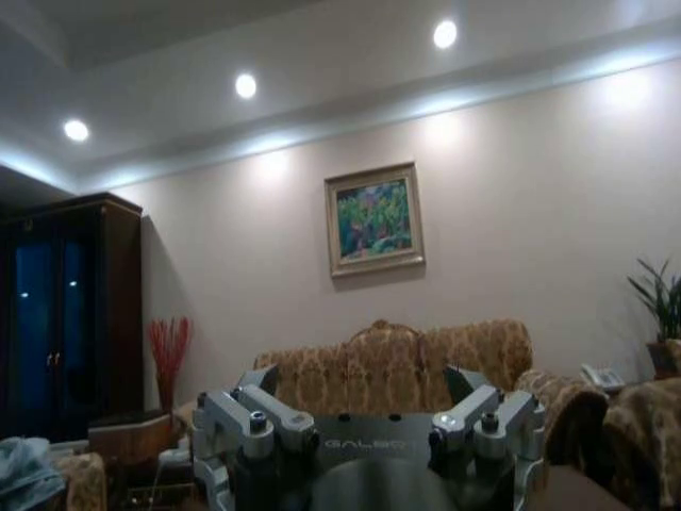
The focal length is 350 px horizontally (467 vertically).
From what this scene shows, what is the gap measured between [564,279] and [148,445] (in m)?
3.135

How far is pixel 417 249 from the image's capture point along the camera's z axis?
2869mm

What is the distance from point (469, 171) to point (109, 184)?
3.450 meters

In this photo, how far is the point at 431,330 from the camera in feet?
8.368

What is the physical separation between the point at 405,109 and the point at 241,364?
2.177m

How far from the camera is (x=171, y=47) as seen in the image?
2.338 m

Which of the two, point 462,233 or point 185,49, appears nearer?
point 185,49

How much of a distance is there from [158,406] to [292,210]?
179.6cm

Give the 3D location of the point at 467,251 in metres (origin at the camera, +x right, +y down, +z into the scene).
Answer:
(1.013, -0.057, 2.816)

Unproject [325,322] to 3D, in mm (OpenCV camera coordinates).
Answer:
(-154, 385, 2932)

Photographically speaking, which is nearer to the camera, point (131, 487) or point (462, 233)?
point (131, 487)

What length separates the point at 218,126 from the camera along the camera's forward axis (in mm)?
3198

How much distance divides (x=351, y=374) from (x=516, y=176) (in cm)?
179.6

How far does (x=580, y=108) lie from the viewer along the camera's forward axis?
280.2cm

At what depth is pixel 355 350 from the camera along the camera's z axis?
8.539 feet

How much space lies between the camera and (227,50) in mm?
2434

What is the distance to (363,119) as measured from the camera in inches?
121.59

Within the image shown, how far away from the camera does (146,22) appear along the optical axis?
2.306 metres

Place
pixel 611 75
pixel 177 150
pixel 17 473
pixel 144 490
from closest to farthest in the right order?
pixel 17 473
pixel 144 490
pixel 611 75
pixel 177 150

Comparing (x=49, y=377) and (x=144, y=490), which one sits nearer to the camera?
(x=144, y=490)

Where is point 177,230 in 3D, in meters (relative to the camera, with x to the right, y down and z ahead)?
(-1.569, -0.217, 3.263)

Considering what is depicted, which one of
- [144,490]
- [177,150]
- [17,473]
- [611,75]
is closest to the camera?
[17,473]

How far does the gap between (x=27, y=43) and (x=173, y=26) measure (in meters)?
0.892
